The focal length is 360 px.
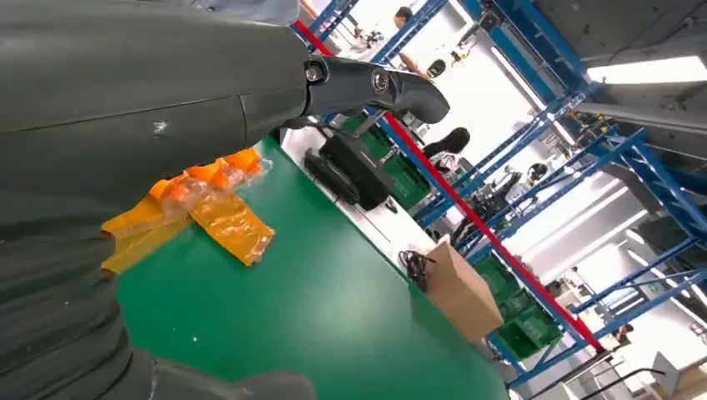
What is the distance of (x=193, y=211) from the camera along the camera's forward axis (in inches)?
19.64

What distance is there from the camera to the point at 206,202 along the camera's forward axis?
1.735ft

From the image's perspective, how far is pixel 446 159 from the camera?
2.582 metres
